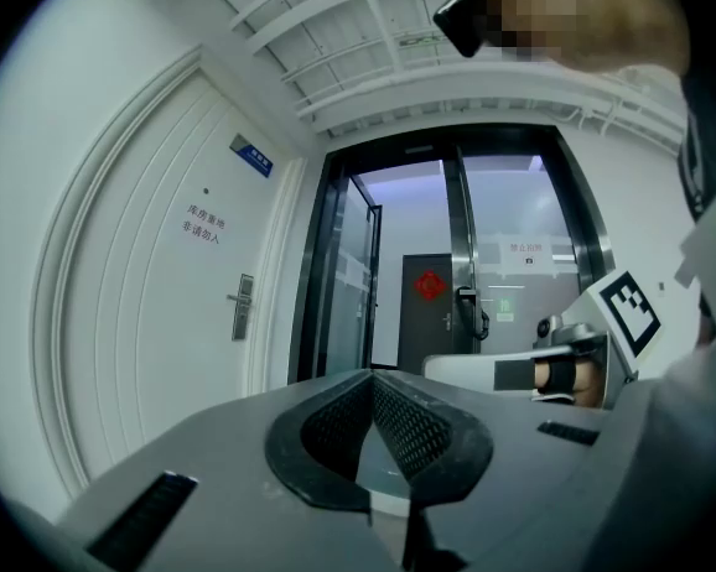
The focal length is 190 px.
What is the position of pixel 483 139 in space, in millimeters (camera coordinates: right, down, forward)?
(911, -1075, 978)

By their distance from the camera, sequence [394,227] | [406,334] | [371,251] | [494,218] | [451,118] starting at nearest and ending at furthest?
[494,218] → [451,118] → [371,251] → [406,334] → [394,227]

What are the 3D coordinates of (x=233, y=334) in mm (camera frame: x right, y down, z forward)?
(-607, 241, 810)

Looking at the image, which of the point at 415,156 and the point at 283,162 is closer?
the point at 283,162

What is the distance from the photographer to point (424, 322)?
3.253 metres

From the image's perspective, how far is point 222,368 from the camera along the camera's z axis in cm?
73.9

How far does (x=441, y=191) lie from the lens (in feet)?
11.908

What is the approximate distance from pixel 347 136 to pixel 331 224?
3.094 ft

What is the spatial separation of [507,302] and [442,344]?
2551 mm

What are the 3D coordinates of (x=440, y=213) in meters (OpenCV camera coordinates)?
(1.716, -1.518, 3.542)

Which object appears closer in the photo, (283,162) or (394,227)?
(283,162)

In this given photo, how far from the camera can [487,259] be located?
0.869 meters

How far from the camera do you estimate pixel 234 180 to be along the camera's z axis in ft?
2.553

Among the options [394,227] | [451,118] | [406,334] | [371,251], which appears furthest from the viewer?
[394,227]

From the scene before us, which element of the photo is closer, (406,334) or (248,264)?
(248,264)

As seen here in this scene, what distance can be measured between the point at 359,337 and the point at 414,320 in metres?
1.990

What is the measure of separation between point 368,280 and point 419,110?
1599mm

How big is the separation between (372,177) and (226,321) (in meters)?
4.363

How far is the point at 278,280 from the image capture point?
1015 millimetres

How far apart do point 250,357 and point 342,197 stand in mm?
1259

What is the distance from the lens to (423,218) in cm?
365.4

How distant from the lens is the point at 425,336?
3.186 meters

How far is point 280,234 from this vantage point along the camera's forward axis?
1.041m
